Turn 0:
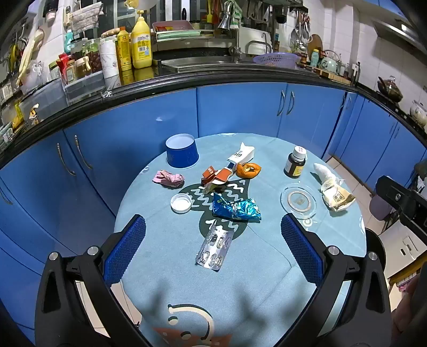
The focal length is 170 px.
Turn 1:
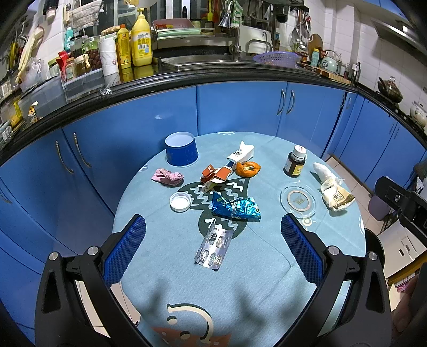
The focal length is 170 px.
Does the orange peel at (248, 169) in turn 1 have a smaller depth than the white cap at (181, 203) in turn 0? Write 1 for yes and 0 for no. 0
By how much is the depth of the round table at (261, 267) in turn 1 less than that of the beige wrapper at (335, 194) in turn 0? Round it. 3 in.
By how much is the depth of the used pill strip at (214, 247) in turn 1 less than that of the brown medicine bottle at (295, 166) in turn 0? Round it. 4 in.
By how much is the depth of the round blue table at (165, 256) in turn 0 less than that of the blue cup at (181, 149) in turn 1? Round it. 5 in.
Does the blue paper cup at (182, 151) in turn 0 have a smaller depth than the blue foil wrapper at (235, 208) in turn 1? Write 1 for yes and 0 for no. 0
